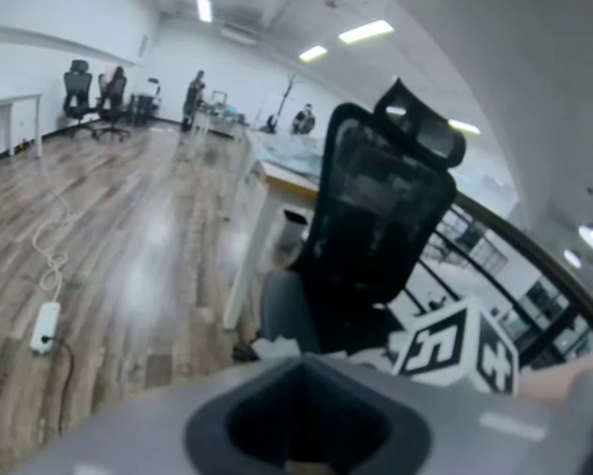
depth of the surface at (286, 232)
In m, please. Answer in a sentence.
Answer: In camera coordinates, the surface at (286, 232) has a depth of 1.62 m.
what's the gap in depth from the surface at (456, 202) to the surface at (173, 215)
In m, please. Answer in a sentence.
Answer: The additional distance from the camera to the surface at (173, 215), beyond the surface at (456, 202), is 0.65 m.
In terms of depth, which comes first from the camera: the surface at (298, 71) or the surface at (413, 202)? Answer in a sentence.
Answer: Comparing the surface at (298, 71) with the surface at (413, 202), the nearer to the camera is the surface at (413, 202).
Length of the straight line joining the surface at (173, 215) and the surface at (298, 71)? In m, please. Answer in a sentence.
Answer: Between the surface at (173, 215) and the surface at (298, 71), the distance is 5.13 m.
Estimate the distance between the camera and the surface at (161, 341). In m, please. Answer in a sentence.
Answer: The estimated depth of the surface at (161, 341) from the camera is 0.70 m.
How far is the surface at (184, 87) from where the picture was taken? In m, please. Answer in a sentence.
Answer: From where the picture was taken, the surface at (184, 87) is about 4.19 m away.
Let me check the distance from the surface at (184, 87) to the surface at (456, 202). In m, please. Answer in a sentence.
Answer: A straight line from the surface at (184, 87) to the surface at (456, 202) would be 6.11 m long.
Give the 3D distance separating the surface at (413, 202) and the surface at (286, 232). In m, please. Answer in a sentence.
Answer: Between the surface at (413, 202) and the surface at (286, 232), the distance is 1.13 m.
